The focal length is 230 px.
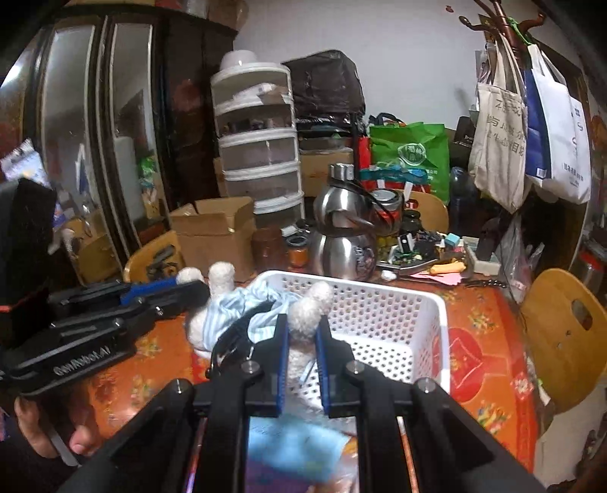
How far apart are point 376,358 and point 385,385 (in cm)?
32.5

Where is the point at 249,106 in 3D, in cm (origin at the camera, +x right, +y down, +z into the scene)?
(-13.4, -40.8, 51.0)

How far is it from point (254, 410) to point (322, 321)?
5.9 centimetres

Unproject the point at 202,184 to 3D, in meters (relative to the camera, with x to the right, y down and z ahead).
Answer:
(-0.535, -0.415, 1.139)

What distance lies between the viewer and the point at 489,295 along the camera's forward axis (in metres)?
0.444

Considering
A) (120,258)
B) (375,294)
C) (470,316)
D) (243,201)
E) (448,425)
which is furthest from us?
(120,258)

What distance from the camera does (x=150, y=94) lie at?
2.189ft

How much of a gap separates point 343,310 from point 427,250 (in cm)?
33.1

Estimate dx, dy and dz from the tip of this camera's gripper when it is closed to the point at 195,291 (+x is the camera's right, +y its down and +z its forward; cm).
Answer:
(-7.4, -1.5, 2.0)

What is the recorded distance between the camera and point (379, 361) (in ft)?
1.136

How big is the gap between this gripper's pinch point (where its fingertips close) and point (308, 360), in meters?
0.021

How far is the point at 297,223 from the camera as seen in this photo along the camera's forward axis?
662 millimetres

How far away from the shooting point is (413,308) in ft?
1.087

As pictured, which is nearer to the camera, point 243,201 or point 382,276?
point 382,276

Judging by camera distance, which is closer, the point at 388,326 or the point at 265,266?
the point at 388,326

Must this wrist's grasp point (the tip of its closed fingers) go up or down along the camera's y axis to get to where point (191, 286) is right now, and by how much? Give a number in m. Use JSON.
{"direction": "up", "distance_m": 0.019}

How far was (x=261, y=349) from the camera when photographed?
0.289ft

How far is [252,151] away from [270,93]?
0.169 m

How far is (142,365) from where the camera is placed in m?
0.367

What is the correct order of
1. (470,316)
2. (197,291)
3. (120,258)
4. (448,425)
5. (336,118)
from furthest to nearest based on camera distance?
(336,118) → (120,258) → (470,316) → (197,291) → (448,425)

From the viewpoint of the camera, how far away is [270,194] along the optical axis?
0.639 meters

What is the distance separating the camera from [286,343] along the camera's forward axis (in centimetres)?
9.7

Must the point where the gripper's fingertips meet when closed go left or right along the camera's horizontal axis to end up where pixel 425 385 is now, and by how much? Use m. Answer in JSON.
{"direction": "right", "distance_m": 0.042}

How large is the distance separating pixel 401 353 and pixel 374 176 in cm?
84.9

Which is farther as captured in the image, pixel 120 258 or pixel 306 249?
pixel 120 258

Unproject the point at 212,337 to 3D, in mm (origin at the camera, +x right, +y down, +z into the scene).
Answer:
(-58, 51, 139)

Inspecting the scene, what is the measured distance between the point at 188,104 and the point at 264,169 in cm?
78.7
